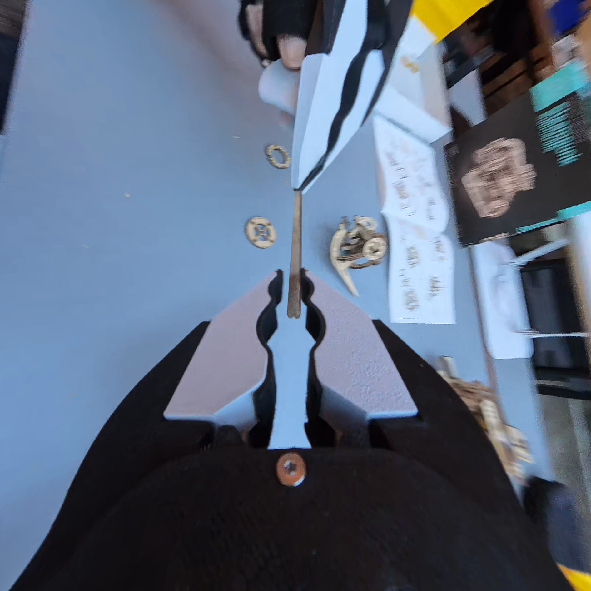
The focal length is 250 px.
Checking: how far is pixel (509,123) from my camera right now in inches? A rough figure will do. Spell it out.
fifteen inches
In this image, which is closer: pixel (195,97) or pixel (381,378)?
pixel (381,378)
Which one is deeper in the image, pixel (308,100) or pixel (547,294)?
pixel (547,294)
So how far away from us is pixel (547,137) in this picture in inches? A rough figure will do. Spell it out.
thirteen inches
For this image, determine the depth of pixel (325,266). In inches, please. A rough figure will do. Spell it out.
eleven inches
